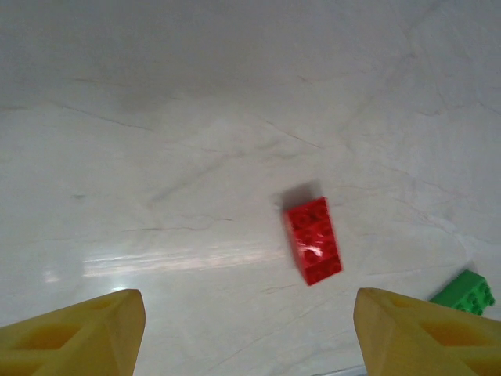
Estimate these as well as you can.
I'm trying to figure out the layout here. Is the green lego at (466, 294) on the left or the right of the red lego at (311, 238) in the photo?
right
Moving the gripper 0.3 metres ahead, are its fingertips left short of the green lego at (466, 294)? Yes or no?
no
